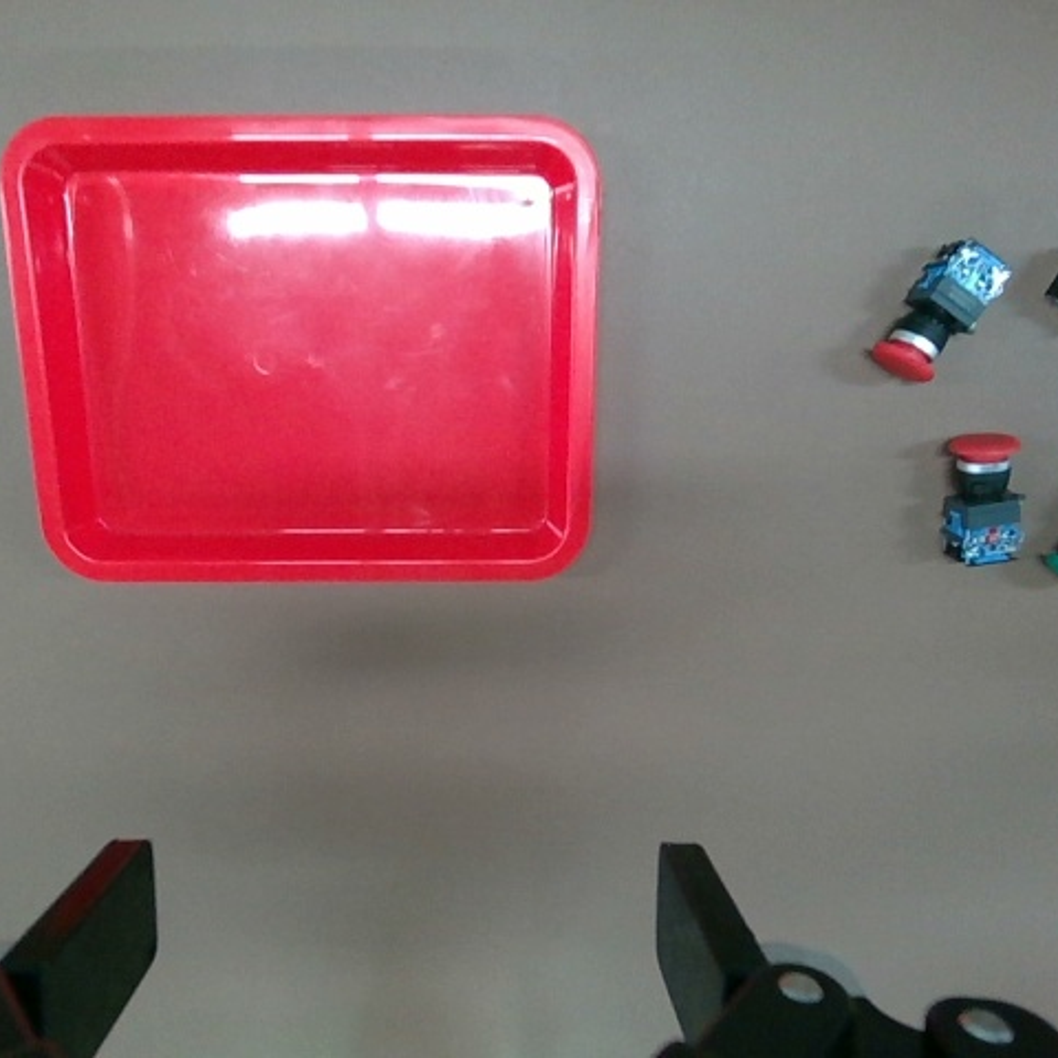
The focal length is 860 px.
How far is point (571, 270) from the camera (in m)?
0.49
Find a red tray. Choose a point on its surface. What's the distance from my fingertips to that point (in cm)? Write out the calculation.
Where the fingertips would meet: at (409, 861), depth ≈ 16.4 cm
Red tray: at (307, 331), depth ≈ 51.6 cm
Ahead = object depth - fingertip depth = 51.6 - 16.4 = 35.2 cm
Right of the fingertips ≈ -8.4 cm
Down from the fingertips ≈ -18.7 cm
Straight-line distance = √(ahead² + right² + down²) = √(35.2² + (-8.4)² + (-18.7)²) = 40.7 cm
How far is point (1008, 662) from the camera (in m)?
0.57
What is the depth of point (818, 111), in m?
0.49
